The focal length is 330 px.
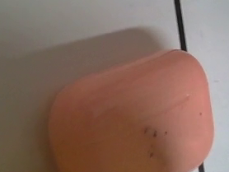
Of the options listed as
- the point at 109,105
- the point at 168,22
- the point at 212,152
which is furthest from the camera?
the point at 212,152

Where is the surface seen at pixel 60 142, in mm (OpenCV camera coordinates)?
(-15, 16, 91)

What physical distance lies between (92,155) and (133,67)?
0.094 feet

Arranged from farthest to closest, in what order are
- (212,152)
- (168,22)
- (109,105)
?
(212,152)
(168,22)
(109,105)

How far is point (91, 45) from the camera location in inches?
4.20

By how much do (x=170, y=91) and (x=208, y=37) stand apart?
55 millimetres

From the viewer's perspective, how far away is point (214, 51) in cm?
14.7

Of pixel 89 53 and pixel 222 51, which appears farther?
pixel 222 51

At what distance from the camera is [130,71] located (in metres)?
0.097

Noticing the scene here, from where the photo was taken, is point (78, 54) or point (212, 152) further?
point (212, 152)

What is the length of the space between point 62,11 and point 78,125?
0.036m

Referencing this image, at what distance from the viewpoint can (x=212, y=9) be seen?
144 millimetres

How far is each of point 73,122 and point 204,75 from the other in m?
0.051

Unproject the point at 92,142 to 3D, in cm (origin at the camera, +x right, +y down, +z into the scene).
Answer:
(-0.6, 1.5, 8.8)

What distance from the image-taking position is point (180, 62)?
0.105 metres

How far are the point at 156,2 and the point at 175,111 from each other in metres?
0.046

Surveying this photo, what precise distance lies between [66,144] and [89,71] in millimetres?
27

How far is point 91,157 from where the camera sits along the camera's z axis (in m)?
0.088

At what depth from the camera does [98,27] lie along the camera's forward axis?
4.25 inches

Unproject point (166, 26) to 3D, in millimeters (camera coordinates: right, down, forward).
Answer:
(21, -23, 127)

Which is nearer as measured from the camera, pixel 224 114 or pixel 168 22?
pixel 168 22

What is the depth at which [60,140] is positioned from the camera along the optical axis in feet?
0.298

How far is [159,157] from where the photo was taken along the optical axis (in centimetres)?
9.9
